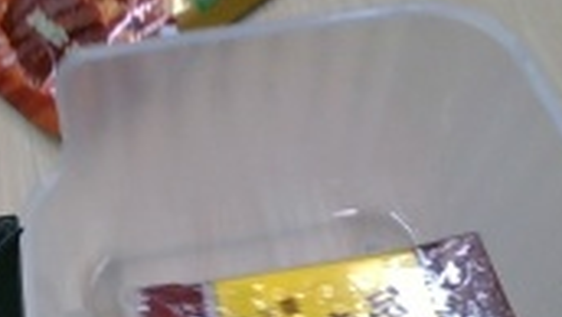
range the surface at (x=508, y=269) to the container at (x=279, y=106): 8.4 cm
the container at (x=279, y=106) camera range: 22.0 cm
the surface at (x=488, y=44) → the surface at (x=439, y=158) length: 4.7 cm
